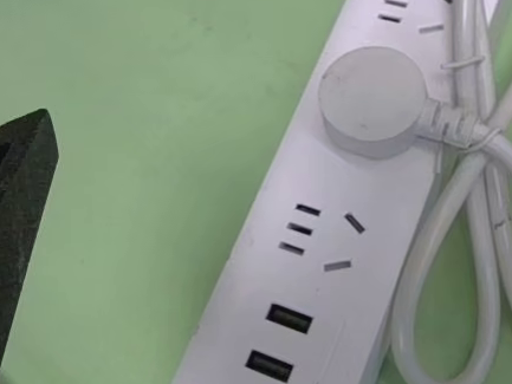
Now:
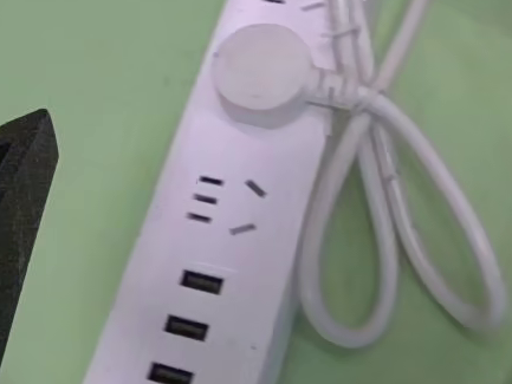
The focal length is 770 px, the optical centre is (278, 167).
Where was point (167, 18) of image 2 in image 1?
[275, 26]
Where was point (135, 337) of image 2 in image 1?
[215, 369]
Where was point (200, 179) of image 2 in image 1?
[296, 206]
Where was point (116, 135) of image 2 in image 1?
[213, 145]
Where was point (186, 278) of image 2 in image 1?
[273, 312]
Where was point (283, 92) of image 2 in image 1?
[393, 124]
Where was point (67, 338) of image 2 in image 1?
[147, 354]
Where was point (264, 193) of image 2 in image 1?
[363, 228]
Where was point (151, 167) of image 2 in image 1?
[246, 183]
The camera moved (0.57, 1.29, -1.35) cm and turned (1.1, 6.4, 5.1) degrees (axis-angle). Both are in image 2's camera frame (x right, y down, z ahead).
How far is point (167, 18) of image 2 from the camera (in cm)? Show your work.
Same point in image 1: (275, 26)
Lens distortion: small
Corrected for the turn = (275, 26) rotated by (-1.1, -6.4, -5.1) degrees = (177, 45)
Disparity in y = 45 - 18 = 27 px
Pixels from centre = 45 - 167 = -122 px
Depth = (focal length · move down - pixels from centre · move ahead) / disparity = (770 · 1.29 - (-122) · (-1.35)) / 27 = (993.3 - 164.7) / 27 = 828.6 / 27 = 30.7 cm
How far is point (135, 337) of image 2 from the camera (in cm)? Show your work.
Same point in image 1: (215, 369)
Lens distortion: small
Corrected for the turn = (215, 369) rotated by (-1.1, -6.4, -5.1) degrees = (146, 397)
Disparity in y = 397 - 337 = 60 px
Pixels from centre = 397 - 167 = 230 px
Depth = (focal length · move down - pixels from centre · move ahead) / disparity = (770 · 1.29 - 230 · (-1.35)) / 60 = (993.3 - (-310.5)) / 60 = 1303.8 / 60 = 21.7 cm
